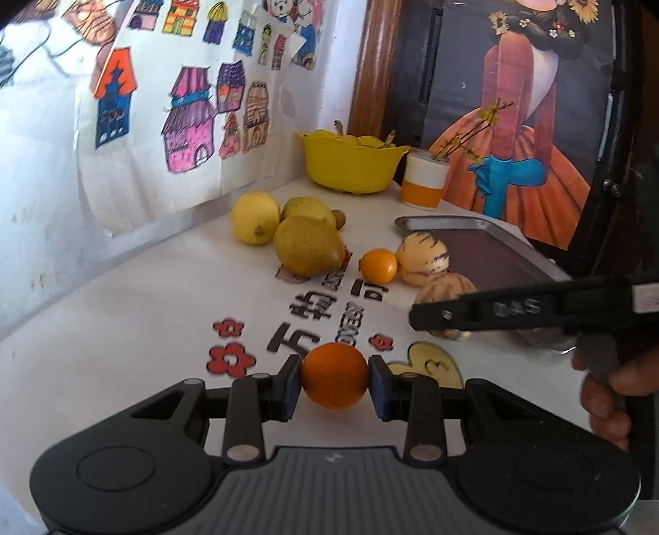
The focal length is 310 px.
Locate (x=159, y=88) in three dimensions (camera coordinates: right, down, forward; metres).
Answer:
(-0.147, -0.158, 0.208)

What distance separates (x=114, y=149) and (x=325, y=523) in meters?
0.263

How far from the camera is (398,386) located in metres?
0.100

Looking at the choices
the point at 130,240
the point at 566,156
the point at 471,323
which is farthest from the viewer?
the point at 566,156

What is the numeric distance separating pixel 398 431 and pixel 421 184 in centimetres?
46.5

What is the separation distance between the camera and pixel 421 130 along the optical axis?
2.625 ft

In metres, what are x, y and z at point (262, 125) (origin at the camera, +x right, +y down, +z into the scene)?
(-0.096, -0.203, 0.405)

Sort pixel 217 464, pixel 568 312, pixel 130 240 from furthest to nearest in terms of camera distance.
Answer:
pixel 130 240
pixel 568 312
pixel 217 464

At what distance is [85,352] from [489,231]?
1.772 ft

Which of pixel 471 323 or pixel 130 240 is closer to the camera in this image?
pixel 471 323

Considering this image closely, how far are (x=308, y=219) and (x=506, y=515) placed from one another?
257 millimetres

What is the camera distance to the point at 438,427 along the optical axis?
0.217 ft

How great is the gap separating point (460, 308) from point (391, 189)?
0.542m

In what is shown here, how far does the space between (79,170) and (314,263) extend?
206 millimetres

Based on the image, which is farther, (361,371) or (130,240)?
(130,240)

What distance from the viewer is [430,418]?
70 mm

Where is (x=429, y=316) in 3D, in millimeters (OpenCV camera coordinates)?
(52, 25, 156)

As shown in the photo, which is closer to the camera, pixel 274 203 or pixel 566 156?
pixel 274 203

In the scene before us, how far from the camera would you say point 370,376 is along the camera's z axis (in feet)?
0.402

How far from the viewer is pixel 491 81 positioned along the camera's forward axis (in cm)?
67.9

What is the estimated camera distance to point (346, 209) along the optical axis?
47.3 centimetres

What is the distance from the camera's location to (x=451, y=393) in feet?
0.291

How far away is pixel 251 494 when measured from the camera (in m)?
0.044
